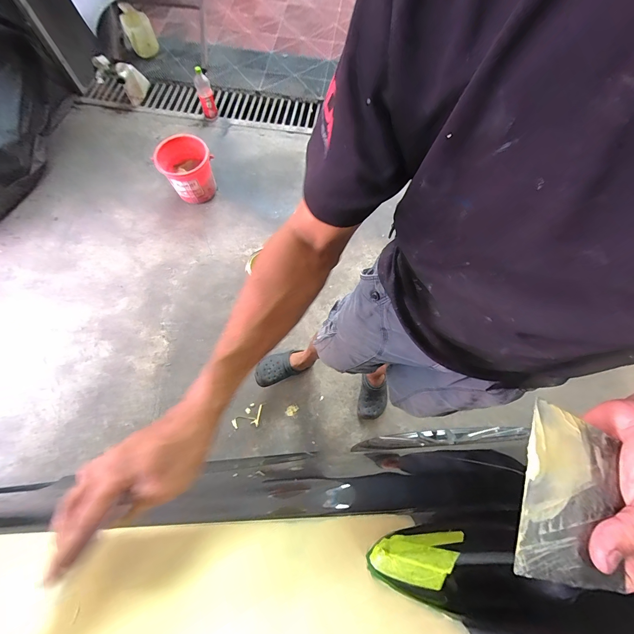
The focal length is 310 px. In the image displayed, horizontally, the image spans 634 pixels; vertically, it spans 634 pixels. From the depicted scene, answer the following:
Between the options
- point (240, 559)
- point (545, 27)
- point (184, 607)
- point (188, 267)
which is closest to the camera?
point (545, 27)

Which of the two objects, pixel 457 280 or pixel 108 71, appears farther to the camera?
pixel 108 71

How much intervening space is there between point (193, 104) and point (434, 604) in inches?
101.53

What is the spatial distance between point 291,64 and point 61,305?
2.171 m

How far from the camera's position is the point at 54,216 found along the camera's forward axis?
60.86 inches

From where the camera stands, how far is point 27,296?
4.610 feet

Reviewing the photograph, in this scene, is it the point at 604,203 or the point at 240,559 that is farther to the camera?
the point at 240,559

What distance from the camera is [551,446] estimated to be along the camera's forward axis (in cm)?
23.7

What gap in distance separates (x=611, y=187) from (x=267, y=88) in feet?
7.963

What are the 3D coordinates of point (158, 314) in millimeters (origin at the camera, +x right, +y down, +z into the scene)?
(-713, -11, 1385)

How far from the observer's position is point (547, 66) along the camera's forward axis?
158mm

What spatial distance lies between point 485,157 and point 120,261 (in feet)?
5.414

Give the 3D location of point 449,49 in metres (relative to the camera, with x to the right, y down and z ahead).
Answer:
(0.077, -0.156, 0.179)

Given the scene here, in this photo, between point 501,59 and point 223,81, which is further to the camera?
point 223,81

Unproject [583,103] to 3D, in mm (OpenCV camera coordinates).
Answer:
(136, -110, 158)

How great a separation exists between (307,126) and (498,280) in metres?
2.004

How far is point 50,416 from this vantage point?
1226mm

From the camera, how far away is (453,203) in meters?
0.252

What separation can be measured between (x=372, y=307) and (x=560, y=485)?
38.4 cm

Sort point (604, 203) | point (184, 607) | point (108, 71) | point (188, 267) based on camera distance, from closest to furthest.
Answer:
point (604, 203)
point (184, 607)
point (188, 267)
point (108, 71)

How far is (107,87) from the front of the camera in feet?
6.561

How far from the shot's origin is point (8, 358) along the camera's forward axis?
4.255 ft

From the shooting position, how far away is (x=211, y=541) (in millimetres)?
338
